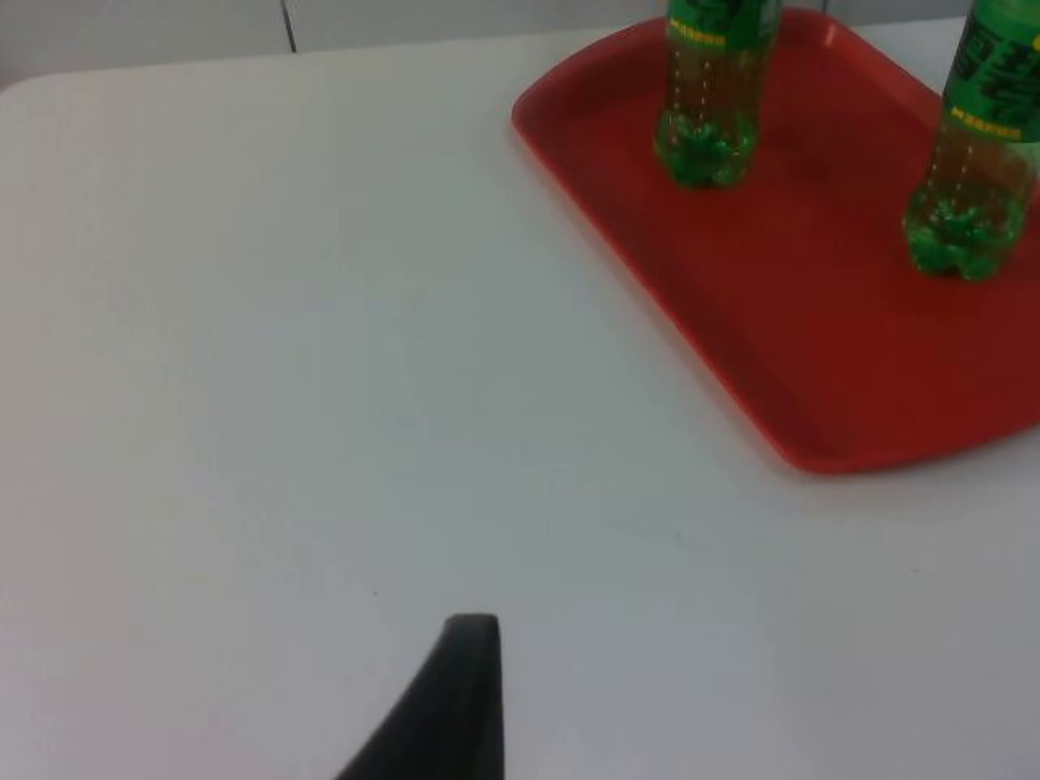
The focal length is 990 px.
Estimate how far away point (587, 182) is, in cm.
61.8
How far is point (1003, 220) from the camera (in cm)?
53.1
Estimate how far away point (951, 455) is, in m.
0.484
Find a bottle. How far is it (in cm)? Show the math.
Position in the image: (720, 39)
Edge pixels: (667, 86), (761, 96)
Size in the image = √((761 - 667)² + (96 - 86)²) = 95 px
Actual size ≈ 5.4 cm
Distance = focal length · actual size / size in the image = 990 · 5.4 / 95 = 56.3 cm
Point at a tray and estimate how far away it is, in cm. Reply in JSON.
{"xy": [868, 364], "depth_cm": 51.8}
